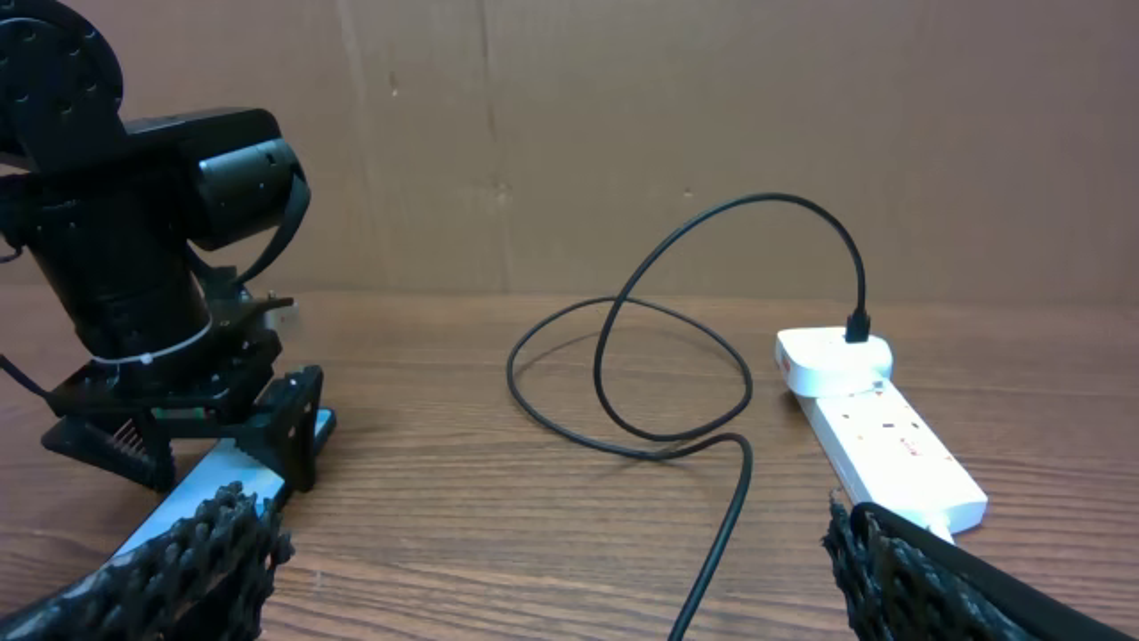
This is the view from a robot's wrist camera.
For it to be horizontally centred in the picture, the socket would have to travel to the left.
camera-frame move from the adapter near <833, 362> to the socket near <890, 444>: 2 centimeters right, 5 centimeters down and 4 centimeters back
